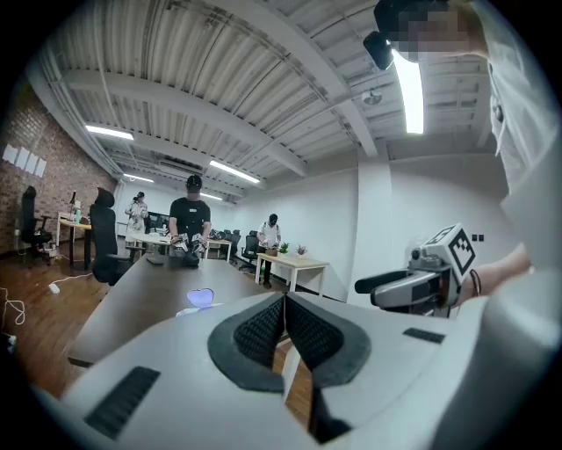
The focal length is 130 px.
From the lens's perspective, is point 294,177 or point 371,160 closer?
point 371,160

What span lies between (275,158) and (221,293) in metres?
2.689

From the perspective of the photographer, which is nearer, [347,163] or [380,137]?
[380,137]

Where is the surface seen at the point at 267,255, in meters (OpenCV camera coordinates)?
(-0.299, 0.576, 2.511)

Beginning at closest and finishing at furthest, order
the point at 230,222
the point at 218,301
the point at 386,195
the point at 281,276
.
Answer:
the point at 218,301 → the point at 386,195 → the point at 281,276 → the point at 230,222

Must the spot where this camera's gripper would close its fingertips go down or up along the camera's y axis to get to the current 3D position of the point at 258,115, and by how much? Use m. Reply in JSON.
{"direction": "up", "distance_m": 1.939}

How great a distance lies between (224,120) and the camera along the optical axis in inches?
68.98

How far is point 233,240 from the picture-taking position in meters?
4.611

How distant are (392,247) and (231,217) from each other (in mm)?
6189

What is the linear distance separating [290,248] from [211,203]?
441.7 centimetres

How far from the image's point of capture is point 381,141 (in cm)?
180.5

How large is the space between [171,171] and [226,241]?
3.025m

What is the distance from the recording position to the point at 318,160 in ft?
9.779

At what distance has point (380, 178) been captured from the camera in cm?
181.3

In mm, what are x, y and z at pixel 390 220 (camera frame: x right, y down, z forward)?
(1606, -80, 1670)

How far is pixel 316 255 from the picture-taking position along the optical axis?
107.65 inches

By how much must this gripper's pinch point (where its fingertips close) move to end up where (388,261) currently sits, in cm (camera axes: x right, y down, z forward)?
(154.1, 47.5, 150.3)

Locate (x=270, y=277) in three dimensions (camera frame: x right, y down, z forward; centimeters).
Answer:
(-33.6, 145.6, 357.4)

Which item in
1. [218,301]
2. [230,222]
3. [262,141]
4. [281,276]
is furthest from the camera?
[230,222]

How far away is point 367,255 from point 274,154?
249.2 cm

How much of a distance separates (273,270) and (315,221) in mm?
1856

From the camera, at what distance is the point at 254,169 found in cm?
380.8

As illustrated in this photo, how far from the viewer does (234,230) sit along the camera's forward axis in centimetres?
474.8

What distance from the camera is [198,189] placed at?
126.0cm

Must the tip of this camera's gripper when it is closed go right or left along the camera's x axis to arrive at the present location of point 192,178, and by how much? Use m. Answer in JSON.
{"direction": "left", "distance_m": 0.956}

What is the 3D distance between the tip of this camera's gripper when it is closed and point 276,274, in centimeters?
370.8
